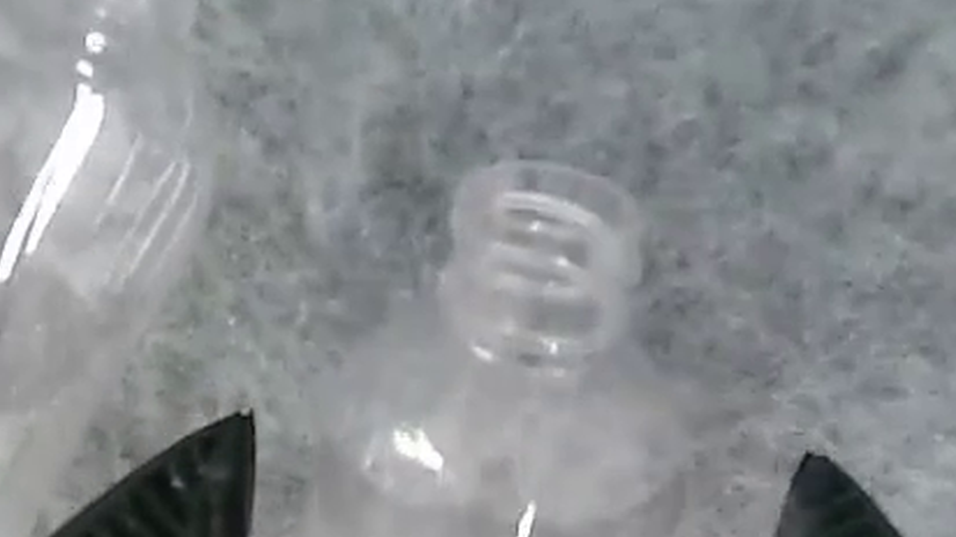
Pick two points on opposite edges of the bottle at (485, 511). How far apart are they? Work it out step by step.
Physical size ≈ 5.2 cm
Edges: (314, 491), (673, 533)
Size in the image = sqrt((673 - 314)^2 + (533 - 491)^2) = 361 px
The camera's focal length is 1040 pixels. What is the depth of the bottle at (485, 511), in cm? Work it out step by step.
Depth = focal length * physical size / size in the image = 1040 * 5.2 / 361 = 15.0 cm
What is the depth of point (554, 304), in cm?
13.5
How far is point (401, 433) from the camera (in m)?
0.147
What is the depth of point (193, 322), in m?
0.142
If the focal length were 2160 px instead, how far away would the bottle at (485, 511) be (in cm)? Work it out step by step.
Depth = focal length * physical size / size in the image = 2160 * 5.2 / 361 = 31.1 cm
